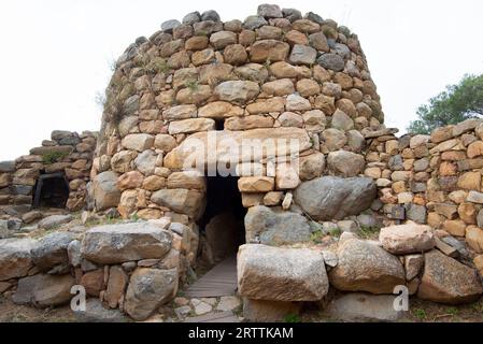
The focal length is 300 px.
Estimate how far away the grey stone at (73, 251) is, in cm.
288.7
